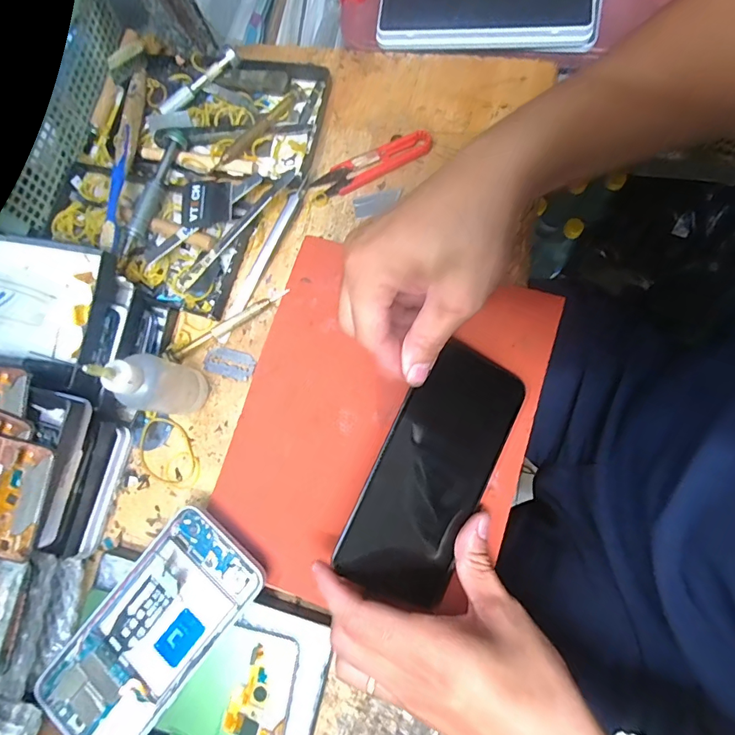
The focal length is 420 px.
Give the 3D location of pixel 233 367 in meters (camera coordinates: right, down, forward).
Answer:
(-0.105, 0.000, 0.331)

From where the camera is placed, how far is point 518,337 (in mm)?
299

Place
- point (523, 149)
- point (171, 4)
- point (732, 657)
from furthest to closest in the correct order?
point (171, 4)
point (732, 657)
point (523, 149)

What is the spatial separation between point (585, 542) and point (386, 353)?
300 millimetres

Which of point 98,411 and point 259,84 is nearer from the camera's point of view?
point 98,411

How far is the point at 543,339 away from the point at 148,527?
12.70 inches

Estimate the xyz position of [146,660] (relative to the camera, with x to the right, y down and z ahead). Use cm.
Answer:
(-14.6, 19.3, 27.9)

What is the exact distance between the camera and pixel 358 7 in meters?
0.409

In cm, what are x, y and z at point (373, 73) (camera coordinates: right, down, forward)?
(0.5, -24.9, 35.8)

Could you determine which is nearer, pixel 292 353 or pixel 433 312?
pixel 433 312

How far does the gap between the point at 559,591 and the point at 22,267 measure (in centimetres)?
51.6

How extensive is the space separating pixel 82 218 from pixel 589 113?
1.248 ft

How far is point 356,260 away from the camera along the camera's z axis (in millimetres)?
217

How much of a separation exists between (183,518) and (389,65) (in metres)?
0.393

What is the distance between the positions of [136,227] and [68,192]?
0.093 meters

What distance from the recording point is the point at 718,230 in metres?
0.646

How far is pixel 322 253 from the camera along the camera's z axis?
1.097ft

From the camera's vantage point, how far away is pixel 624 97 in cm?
21.0

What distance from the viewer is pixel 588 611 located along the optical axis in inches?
14.19

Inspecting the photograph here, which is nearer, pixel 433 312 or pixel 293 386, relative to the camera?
pixel 433 312

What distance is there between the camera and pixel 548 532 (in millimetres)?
432

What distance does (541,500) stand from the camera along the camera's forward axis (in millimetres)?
471

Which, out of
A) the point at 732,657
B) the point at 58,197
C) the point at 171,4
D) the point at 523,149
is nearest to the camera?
the point at 523,149
